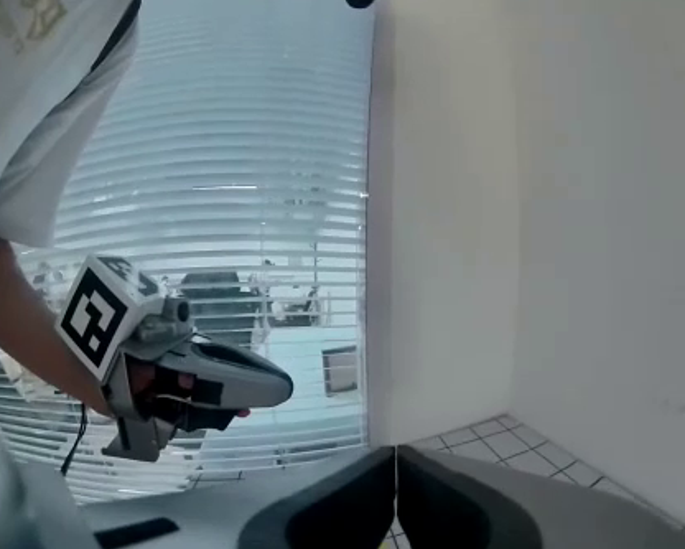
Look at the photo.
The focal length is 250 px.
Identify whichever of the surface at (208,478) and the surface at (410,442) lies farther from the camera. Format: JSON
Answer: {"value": "surface at (410,442)"}
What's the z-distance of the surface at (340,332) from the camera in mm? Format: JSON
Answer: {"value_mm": 395}
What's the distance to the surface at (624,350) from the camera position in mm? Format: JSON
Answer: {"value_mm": 187}
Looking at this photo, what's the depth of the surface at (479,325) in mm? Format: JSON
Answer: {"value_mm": 392}
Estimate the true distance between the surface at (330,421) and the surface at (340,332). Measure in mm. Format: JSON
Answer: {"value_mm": 163}
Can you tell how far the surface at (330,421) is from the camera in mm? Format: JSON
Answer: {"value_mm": 389}
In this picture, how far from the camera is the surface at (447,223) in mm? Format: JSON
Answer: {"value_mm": 392}
